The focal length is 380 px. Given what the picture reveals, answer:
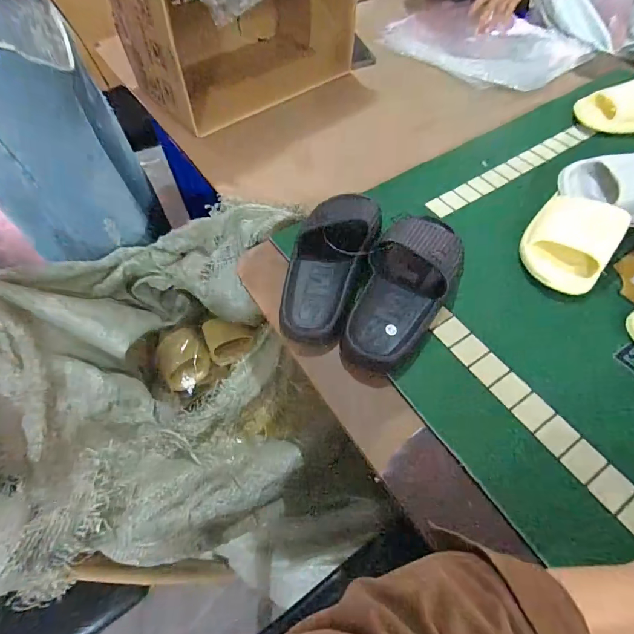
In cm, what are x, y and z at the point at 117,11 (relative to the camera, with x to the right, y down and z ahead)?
(-39.3, -60.3, 75.5)

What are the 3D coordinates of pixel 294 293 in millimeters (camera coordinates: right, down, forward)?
(-29, -31, 496)

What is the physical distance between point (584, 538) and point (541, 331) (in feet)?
0.878

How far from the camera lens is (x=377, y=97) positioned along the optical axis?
904 mm

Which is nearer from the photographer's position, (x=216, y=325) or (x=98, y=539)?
(x=98, y=539)

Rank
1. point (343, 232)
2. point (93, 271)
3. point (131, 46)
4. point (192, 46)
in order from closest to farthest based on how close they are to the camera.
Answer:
point (343, 232) < point (93, 271) < point (131, 46) < point (192, 46)

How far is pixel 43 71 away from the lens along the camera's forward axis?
63.7cm

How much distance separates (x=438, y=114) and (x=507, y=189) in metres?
0.359

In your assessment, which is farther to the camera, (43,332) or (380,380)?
(43,332)

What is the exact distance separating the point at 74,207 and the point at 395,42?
34.17 inches

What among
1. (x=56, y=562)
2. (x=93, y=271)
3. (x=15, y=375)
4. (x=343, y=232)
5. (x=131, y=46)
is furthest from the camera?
(x=131, y=46)

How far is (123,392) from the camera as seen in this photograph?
63.4 cm

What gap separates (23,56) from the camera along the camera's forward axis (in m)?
0.594

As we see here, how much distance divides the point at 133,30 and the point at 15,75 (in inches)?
10.56

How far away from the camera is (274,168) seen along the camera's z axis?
0.716m

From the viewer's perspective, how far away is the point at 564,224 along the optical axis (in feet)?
1.704

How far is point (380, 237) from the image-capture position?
490 mm

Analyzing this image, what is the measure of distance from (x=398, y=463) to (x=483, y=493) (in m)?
0.084

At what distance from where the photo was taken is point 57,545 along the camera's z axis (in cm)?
36.6

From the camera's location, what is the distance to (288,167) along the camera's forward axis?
0.717 meters

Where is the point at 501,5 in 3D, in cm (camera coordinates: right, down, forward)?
(47.7, -80.6, 99.2)

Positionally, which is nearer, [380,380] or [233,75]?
[380,380]

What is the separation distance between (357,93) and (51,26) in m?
0.596
